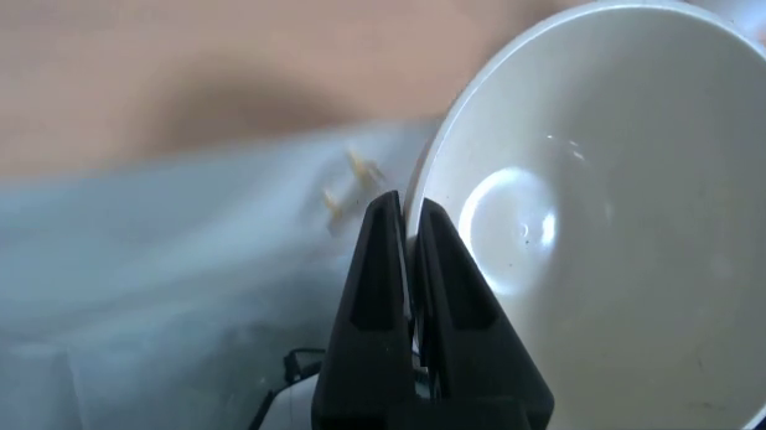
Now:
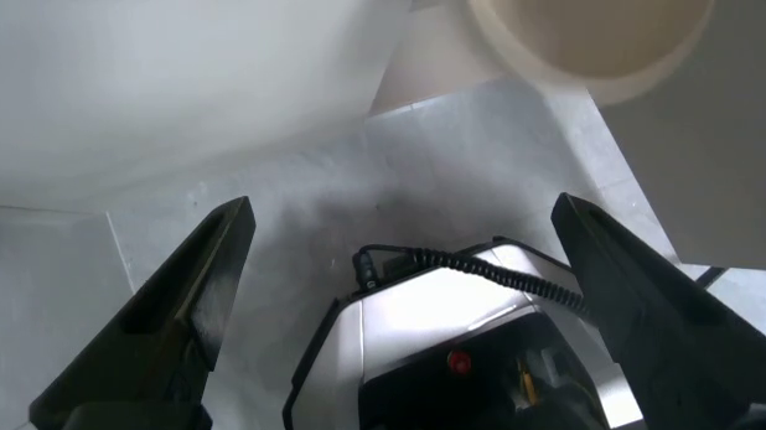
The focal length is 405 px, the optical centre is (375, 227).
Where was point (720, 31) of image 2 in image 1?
hidden
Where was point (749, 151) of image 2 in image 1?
hidden
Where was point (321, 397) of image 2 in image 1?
out of view
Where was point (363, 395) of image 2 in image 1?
out of view
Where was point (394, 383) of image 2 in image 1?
out of view
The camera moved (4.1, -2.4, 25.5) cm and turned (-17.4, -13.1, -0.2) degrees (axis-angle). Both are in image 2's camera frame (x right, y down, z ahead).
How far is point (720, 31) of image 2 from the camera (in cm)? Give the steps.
Match in image 1: hidden, so can't triangulate
Depth ≈ 42.4 cm
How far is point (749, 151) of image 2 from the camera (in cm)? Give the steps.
Match in image 1: hidden, so can't triangulate
Depth ≈ 46.1 cm
